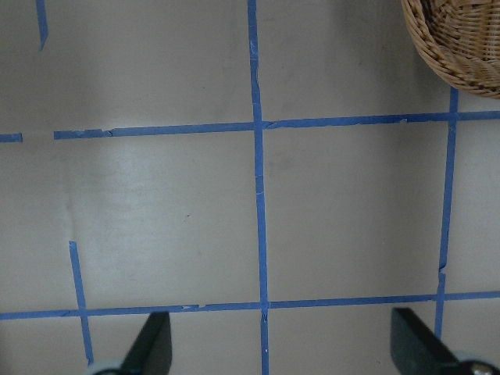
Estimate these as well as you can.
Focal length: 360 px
In the wrist camera image, pointing straight at the basket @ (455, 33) requires the gripper to move up.
The depth of the basket is 40.6 cm.
